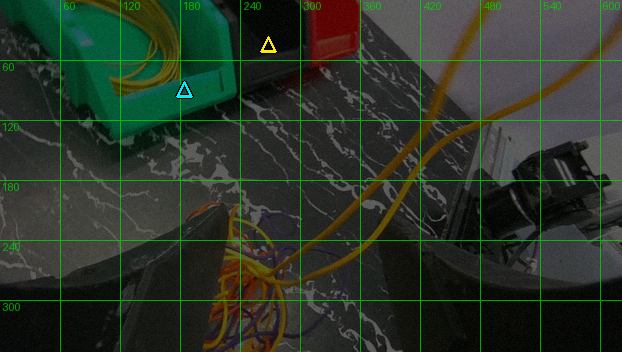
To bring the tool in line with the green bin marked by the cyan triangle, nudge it left.
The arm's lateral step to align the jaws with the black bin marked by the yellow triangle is 4.5 cm to the left.
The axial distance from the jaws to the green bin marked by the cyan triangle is 14.4 cm.
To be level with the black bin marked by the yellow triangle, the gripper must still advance 30.3 cm.
